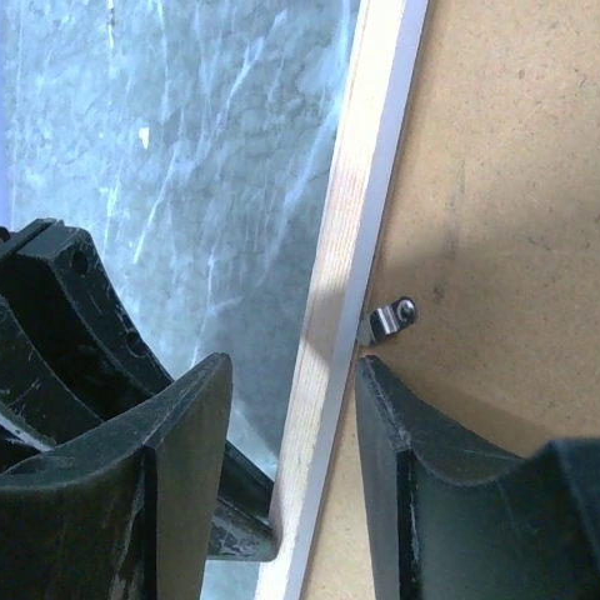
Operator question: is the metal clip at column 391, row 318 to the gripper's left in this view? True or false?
False.
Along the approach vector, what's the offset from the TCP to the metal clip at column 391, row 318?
0.6 centimetres.
